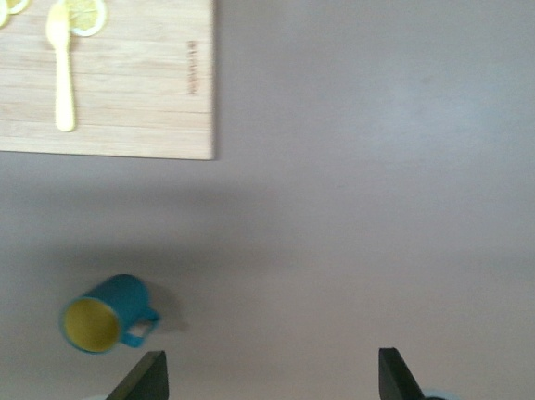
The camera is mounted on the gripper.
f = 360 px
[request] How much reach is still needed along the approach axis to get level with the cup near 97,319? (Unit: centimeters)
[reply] approximately 32.2cm
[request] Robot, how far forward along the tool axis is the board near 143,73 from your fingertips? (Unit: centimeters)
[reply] approximately 33.8cm
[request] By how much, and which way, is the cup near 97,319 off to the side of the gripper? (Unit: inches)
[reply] left by 10.5in
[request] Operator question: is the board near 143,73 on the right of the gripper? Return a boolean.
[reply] false
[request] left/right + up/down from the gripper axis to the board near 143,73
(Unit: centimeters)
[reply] left by 19.2cm, then up by 22.2cm
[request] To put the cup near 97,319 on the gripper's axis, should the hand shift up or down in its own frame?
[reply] down
